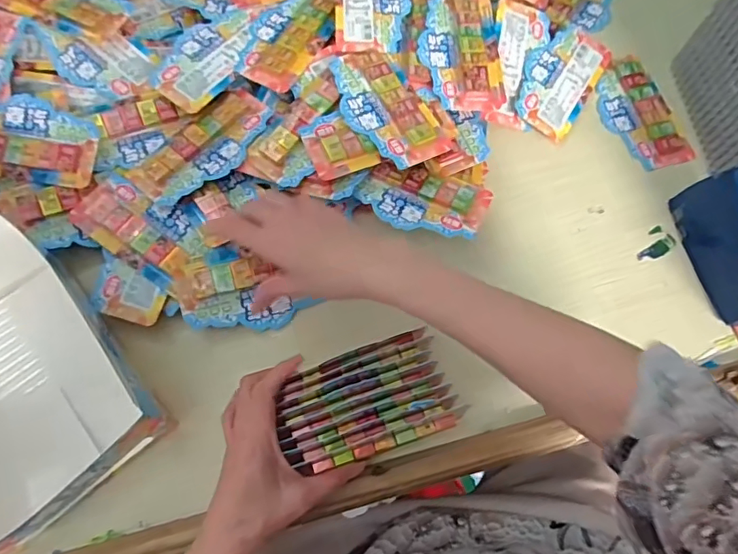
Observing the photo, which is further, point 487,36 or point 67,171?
point 487,36

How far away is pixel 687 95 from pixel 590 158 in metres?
0.135

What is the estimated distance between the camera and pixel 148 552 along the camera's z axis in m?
0.405

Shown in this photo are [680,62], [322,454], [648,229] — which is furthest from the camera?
[680,62]

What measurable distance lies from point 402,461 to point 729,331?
0.335 meters

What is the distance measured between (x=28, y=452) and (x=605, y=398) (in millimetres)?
444

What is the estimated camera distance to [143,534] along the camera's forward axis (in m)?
0.408

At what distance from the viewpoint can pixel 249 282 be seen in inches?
18.72

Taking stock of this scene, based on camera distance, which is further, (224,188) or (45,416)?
(224,188)

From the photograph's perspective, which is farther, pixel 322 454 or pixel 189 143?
pixel 189 143

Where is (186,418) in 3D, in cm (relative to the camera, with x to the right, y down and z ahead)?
(-16.0, 12.3, 45.7)

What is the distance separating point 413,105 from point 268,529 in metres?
0.381

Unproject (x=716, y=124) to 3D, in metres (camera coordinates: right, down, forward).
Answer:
(0.362, -0.159, 0.536)

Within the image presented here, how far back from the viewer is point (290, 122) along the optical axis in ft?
1.653

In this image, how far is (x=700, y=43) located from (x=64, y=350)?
69.5cm

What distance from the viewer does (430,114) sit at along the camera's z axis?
497 millimetres

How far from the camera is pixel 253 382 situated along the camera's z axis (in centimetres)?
40.9

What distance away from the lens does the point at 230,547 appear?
36.6 centimetres

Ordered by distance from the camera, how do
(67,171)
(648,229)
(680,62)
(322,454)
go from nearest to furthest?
1. (322,454)
2. (67,171)
3. (648,229)
4. (680,62)

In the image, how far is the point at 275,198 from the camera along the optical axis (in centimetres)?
42.3

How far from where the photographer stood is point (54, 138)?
480mm

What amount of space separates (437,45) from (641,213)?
274 millimetres

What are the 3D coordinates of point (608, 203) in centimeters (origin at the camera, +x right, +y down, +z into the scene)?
(24.9, -7.7, 53.8)
